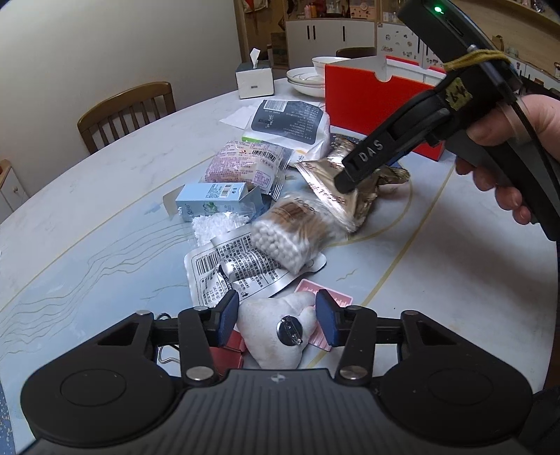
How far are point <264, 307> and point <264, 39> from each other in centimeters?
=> 328.2 cm
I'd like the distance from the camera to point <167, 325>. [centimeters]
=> 9.4 cm
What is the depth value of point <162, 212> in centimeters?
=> 28.7 cm
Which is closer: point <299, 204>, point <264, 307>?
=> point <264, 307>
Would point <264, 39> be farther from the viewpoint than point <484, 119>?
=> yes
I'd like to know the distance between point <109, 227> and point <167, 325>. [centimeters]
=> 25.1 cm
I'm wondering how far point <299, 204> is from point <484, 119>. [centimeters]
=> 16.2 cm
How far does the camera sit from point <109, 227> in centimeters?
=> 27.9 cm
